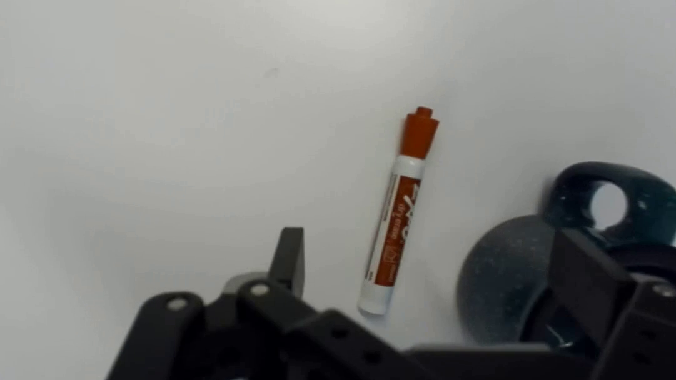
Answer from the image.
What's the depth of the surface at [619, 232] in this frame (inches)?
Approx. 8.2 in.
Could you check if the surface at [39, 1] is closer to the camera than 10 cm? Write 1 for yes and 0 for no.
0
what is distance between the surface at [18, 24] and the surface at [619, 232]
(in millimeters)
Approx. 315 mm.
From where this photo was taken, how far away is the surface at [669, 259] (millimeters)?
Approx. 200 mm.
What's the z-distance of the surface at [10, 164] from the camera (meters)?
Approx. 0.251 m.
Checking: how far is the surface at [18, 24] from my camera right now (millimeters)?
Approx. 241 mm.
